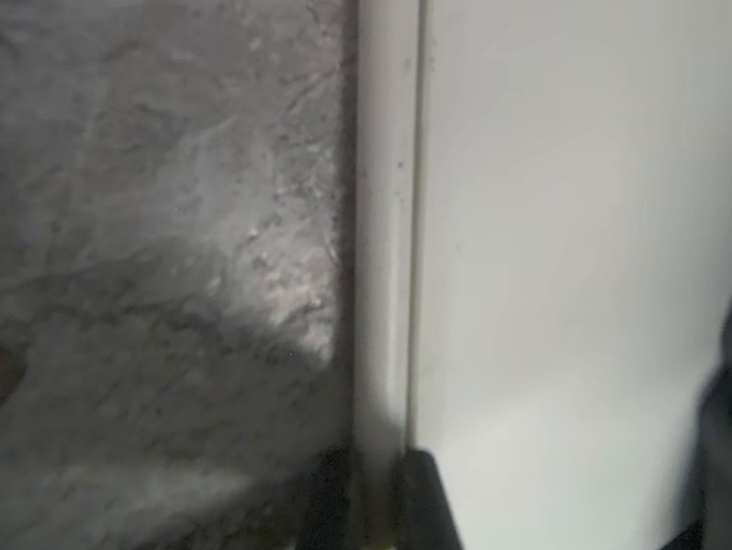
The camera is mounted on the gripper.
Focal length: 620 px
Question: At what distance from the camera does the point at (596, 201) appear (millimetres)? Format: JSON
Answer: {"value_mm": 106}

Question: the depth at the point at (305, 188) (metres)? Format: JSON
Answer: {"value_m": 0.075}

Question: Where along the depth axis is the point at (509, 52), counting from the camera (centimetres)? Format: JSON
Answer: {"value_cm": 8.5}

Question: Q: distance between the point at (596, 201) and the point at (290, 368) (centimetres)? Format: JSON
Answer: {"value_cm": 5.9}

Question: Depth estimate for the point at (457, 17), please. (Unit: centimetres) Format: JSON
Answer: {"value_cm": 7.9}

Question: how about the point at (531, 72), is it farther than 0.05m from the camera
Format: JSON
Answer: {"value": true}

